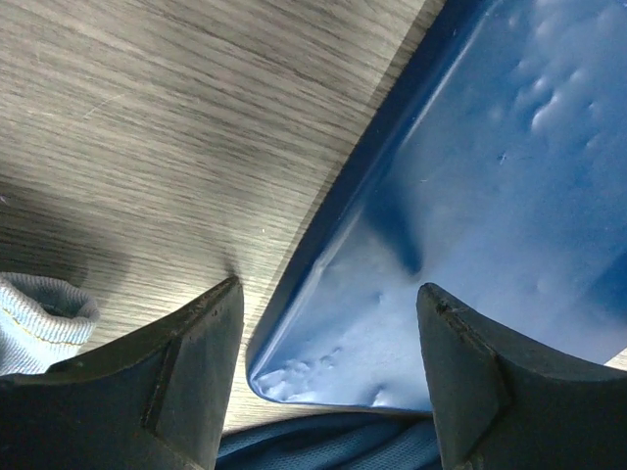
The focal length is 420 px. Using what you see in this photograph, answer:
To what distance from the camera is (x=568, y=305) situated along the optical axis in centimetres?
17.7

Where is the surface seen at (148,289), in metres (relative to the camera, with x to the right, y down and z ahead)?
(-0.055, 0.018, 0.145)

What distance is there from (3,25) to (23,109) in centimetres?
1.8

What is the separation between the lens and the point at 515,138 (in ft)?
0.395

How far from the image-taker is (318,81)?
107mm

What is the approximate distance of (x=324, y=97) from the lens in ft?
0.363

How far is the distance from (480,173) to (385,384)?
0.107 m

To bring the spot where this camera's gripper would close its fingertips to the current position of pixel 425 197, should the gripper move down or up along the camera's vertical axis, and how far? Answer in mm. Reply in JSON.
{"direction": "up", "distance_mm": 30}

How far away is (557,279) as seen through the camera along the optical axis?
0.538 ft

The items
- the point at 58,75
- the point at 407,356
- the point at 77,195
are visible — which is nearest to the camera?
the point at 58,75

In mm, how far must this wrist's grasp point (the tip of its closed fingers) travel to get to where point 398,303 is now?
28

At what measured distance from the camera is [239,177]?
122 millimetres

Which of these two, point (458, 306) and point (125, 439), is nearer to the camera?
point (125, 439)

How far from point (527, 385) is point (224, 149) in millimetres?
90

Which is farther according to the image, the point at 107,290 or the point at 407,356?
the point at 407,356

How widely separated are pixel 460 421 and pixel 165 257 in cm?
9.8

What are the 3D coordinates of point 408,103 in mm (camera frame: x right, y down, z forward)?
(25, -35, 110)

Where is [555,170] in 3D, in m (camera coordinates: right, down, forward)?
(0.077, -0.020, 0.130)

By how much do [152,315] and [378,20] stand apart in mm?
120

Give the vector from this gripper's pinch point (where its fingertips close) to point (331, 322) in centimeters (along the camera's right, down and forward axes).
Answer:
(0.1, 1.4, 0.7)

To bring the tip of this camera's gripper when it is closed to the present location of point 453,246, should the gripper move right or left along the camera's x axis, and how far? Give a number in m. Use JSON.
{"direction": "right", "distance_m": 0.042}

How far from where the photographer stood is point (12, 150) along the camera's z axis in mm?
107

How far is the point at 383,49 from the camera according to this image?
0.343 feet

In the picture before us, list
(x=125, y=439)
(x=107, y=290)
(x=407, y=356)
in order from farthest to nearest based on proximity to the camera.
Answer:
(x=407, y=356) → (x=107, y=290) → (x=125, y=439)

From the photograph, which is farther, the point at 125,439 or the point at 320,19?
the point at 320,19

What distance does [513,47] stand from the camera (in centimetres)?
10.4

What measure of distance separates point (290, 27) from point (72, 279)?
4.01 inches
